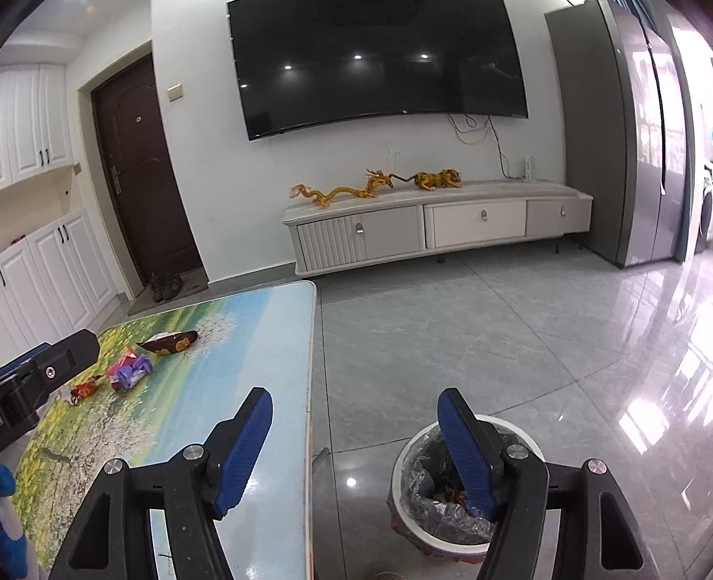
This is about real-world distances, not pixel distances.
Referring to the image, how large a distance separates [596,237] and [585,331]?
949 mm

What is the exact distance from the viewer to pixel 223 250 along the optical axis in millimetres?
1617

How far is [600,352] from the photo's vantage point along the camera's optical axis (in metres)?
0.82

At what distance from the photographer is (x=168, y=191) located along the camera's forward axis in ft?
6.30

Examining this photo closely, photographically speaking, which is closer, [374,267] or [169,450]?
[169,450]

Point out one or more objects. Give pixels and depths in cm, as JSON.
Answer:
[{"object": "white bin", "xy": [410, 464], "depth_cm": 39.1}, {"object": "grey tiled floor", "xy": [505, 343], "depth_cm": 97.9}]

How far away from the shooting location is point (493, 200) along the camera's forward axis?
1.35 metres

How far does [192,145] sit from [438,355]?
1.59 metres

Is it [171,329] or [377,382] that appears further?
[377,382]

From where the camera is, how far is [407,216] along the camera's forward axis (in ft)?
4.42

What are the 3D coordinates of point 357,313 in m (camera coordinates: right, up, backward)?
(0.005, -0.103, -1.283)

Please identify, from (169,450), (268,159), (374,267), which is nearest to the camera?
(169,450)

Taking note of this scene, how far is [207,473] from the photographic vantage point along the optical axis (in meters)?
0.06

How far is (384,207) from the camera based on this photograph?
4.305 ft

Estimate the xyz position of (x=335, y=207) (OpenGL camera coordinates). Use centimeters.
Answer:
(-9.6, 38.0, -133.4)

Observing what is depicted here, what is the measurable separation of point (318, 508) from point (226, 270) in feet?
4.80

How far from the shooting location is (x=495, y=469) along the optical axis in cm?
6.4

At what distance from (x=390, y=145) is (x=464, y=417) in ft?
5.22
